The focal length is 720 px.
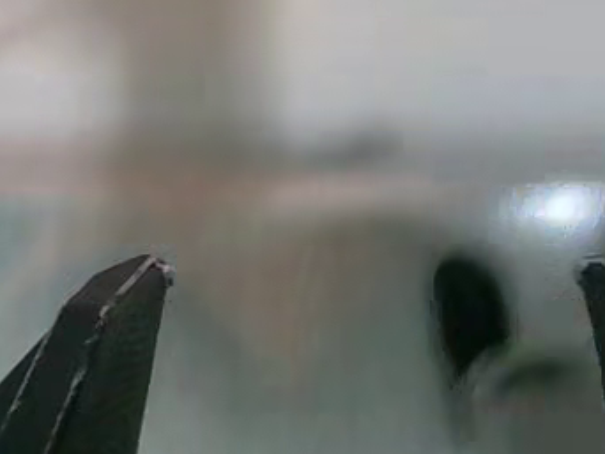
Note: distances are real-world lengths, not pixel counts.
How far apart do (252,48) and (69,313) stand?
0.140 metres

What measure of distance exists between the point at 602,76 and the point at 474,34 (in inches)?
1.50

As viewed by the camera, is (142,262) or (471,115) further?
(471,115)

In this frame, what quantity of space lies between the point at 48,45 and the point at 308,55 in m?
0.083

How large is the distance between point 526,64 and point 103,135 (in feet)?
0.435

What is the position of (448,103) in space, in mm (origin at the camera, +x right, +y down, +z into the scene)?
(44, -37, 208)

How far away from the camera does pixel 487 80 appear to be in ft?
0.668

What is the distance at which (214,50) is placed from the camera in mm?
215

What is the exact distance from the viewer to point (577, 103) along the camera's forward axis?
0.660ft

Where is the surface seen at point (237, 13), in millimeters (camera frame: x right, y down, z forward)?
(-19, -64, 210)

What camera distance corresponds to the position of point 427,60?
20.5 cm

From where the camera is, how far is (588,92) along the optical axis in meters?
0.200

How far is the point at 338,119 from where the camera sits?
0.215 m

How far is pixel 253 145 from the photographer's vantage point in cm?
22.3

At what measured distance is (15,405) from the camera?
76mm

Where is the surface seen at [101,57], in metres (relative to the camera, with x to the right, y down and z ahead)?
(-0.062, -0.053, 0.220)

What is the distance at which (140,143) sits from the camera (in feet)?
0.751

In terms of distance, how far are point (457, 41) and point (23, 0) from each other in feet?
0.439
